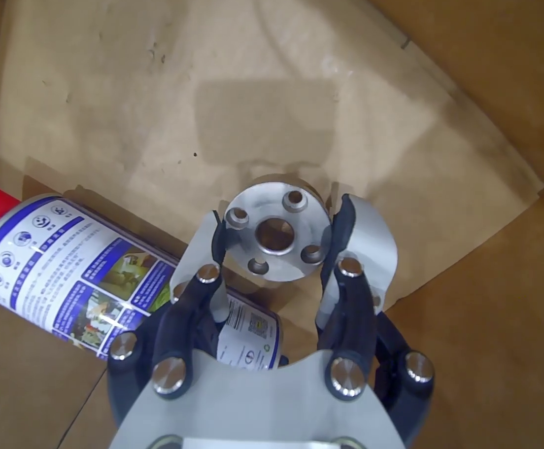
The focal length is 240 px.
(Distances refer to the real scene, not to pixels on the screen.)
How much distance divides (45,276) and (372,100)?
0.554 feet

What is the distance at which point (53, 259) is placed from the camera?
0.101m

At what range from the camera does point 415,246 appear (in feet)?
0.467

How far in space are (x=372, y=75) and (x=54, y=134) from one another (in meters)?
0.172

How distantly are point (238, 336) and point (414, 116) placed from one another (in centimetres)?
14.2

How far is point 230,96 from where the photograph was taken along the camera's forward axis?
4.31 inches

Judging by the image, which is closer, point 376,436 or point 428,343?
point 376,436

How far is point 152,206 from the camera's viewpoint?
0.143 m

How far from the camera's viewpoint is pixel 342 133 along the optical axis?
11.4 cm

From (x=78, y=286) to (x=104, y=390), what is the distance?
2.64 inches

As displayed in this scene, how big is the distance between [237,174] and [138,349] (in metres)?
0.090

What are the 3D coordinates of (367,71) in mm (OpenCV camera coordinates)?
(42, -68, 100)

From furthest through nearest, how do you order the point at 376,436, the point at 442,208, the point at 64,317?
the point at 442,208
the point at 64,317
the point at 376,436

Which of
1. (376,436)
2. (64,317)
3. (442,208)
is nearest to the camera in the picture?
(376,436)

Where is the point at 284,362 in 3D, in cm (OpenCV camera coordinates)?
(0.9, 11.8, 20.2)

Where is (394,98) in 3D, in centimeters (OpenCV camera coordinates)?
(5.6, -5.8, 10.5)

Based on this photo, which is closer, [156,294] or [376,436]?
[376,436]

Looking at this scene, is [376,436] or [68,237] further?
[68,237]

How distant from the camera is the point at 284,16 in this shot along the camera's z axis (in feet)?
0.302

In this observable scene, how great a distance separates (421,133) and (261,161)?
0.265 ft

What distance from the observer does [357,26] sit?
0.092m

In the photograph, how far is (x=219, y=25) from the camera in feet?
0.313

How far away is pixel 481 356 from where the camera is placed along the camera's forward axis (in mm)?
108
